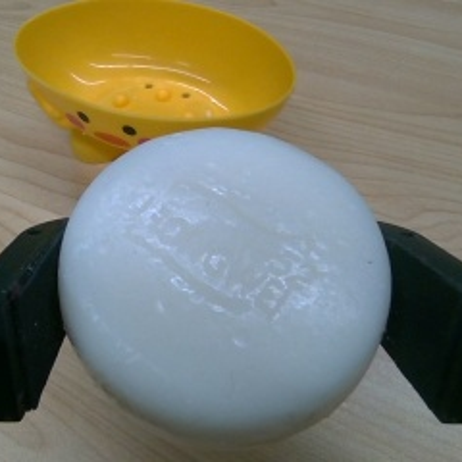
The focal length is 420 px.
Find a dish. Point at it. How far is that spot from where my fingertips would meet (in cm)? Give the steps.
Where the fingertips would meet: pixel (213, 255), depth ~ 11.2 cm
Dish: pixel (158, 74), depth ~ 21.1 cm
Forward = object depth - fingertip depth = 21.1 - 11.2 = 9.9 cm
Right of the fingertips ~ -2.0 cm
Down from the fingertips ~ -8.6 cm
Total distance = sqrt(forward**2 + right**2 + down**2) = sqrt(9.9**2 + (-2.0)**2 + (-8.6)**2) = 13.3 cm
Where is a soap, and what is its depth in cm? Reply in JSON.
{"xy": [222, 283], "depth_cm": 7.2}
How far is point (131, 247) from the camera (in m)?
0.075
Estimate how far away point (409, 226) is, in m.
0.187
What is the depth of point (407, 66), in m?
0.243
